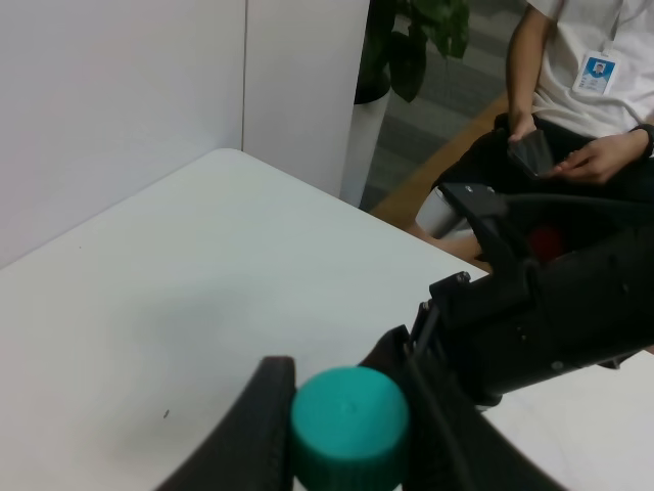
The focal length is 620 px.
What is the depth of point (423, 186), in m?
1.936
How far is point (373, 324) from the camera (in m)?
0.574
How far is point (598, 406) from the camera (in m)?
0.539
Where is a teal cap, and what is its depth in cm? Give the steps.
Location: (351, 411)
Opposite edges: (291, 429), (408, 429)
Apparent size = 408 - 291 = 117 px
Actual size ~ 1.8 cm
Distance from the camera = focal length * actual size / apparent size = 620 * 1.8 / 117 = 9.5 cm
